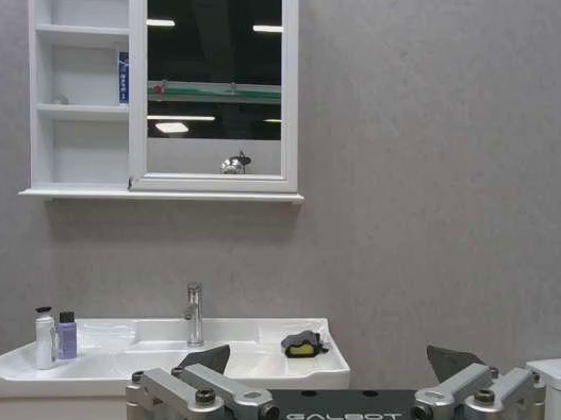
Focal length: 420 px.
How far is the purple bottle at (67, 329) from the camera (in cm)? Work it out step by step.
Actual size ≈ 12.2 cm
Edges: (67, 312), (67, 358)
Size in the image = 358 - 312 = 46 px
Depth = focal length · actual size / size in the image = 420 · 12.2 / 46 = 111.4 cm
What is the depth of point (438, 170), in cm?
136.2
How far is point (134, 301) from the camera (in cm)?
130.1
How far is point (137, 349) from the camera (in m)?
1.22
